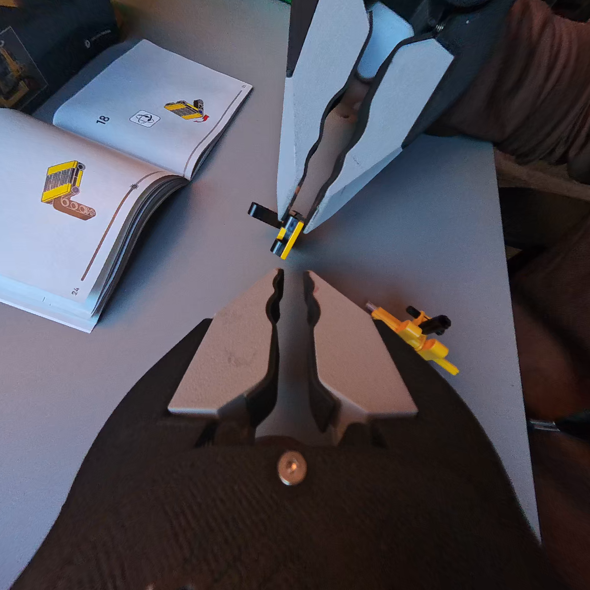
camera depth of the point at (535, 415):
20.1 centimeters
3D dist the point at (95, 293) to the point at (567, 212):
49.5 centimeters
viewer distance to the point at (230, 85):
21.8 centimeters
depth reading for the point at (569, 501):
16.9 centimeters
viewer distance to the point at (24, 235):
12.4 centimeters
